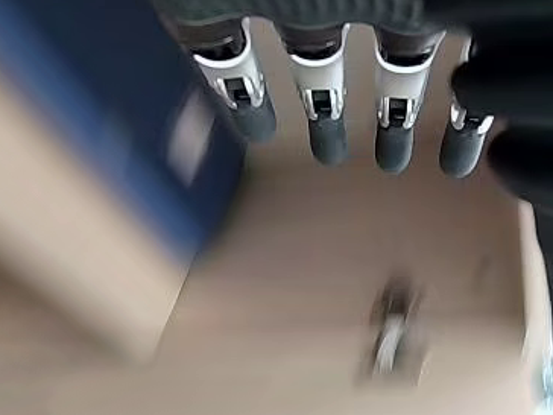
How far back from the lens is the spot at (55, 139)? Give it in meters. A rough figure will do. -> 0.45
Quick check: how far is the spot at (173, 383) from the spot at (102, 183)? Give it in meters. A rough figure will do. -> 0.20
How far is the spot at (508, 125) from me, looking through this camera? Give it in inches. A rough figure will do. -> 3
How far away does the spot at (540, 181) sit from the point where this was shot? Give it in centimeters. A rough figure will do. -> 7
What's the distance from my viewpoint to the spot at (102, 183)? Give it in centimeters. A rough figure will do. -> 49
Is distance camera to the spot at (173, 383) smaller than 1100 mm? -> yep
